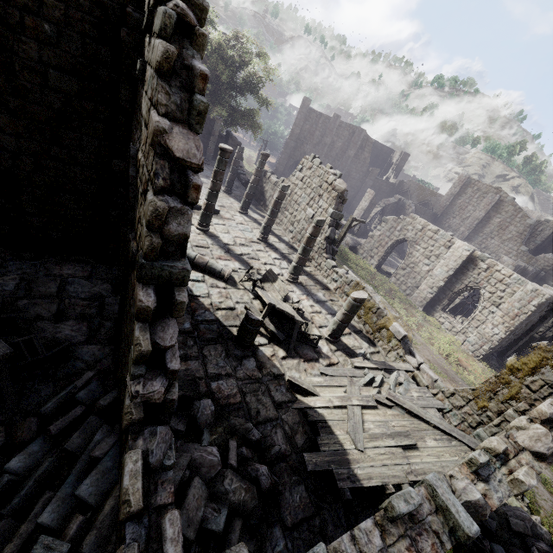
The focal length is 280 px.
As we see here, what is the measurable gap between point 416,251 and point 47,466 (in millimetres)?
24832

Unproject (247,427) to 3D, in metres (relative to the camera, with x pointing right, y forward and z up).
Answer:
(-0.63, 6.05, -3.30)

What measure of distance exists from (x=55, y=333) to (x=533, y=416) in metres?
10.4

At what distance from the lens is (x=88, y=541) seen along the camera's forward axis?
3375 mm

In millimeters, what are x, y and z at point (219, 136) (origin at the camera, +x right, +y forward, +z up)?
(-5459, 26672, 13544)

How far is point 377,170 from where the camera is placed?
44.6m

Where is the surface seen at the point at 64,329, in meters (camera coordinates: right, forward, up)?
(-4.97, 6.48, -1.25)

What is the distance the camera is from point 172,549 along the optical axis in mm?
3217

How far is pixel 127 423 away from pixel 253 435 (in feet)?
9.59

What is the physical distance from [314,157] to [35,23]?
13.1 metres

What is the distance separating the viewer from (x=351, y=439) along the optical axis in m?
6.75

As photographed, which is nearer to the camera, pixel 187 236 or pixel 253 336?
pixel 187 236

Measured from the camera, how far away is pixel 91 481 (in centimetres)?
384

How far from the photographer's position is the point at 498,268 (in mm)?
18484

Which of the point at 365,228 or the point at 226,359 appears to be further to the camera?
the point at 365,228

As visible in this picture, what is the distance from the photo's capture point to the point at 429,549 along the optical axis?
151 inches

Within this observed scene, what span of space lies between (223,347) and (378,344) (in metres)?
6.96

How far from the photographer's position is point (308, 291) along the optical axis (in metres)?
13.1

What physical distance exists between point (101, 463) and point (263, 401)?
3.85 metres

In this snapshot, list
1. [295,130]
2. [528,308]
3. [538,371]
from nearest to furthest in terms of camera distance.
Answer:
[538,371] → [528,308] → [295,130]

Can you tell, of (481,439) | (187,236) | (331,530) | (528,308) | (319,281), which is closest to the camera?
(187,236)

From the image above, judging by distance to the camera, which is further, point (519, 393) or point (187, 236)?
point (519, 393)

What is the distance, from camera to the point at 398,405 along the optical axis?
316 inches
